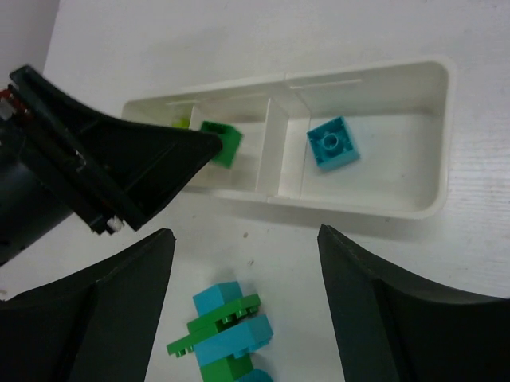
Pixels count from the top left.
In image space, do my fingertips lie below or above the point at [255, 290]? above
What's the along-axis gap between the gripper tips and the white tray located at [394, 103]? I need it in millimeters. 122 mm
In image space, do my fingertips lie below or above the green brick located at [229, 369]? above
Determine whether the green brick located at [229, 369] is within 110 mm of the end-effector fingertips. no
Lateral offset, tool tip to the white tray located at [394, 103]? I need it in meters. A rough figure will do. 0.11 m to the right
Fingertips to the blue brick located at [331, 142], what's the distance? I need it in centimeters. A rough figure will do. 14 cm
